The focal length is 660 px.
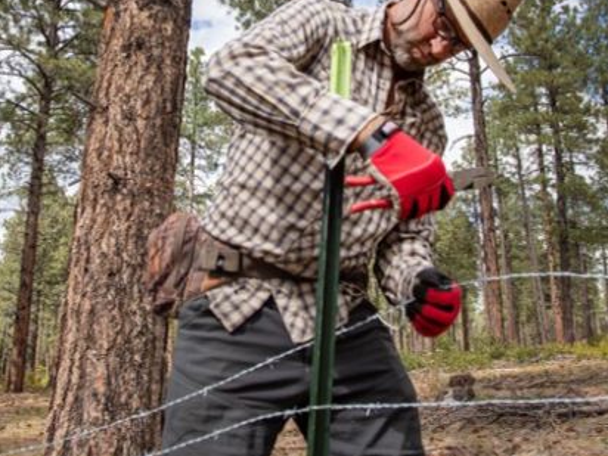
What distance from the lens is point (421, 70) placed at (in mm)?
2122

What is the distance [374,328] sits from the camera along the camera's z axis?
2.05 m

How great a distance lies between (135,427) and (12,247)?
128 ft

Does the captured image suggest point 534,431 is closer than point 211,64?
No

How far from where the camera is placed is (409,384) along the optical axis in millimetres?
2048

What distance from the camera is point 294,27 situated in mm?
1886

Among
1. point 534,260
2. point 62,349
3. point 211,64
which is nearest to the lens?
point 211,64

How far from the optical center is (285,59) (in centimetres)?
184

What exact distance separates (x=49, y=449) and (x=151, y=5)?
7.73 feet

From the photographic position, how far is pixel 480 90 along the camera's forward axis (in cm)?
1656

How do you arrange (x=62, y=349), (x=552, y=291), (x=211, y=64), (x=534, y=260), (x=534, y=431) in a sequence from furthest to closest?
(x=534, y=260) → (x=552, y=291) → (x=534, y=431) → (x=62, y=349) → (x=211, y=64)

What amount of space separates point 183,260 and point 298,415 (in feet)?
1.86

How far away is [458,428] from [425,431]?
31cm

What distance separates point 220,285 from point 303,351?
1.01 feet

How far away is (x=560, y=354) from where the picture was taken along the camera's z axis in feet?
49.2

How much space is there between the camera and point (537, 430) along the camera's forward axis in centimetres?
602

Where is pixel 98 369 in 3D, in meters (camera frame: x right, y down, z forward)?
(-1.01, 0.69, 3.31)

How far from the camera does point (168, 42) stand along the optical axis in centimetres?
361

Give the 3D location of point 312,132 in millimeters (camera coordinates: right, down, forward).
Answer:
(21, -234, 1574)

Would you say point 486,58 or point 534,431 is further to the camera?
point 534,431

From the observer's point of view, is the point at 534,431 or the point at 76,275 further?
the point at 534,431

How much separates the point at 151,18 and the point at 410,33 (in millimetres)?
2064

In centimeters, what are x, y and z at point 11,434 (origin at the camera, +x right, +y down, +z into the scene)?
(-369, 258, 850)
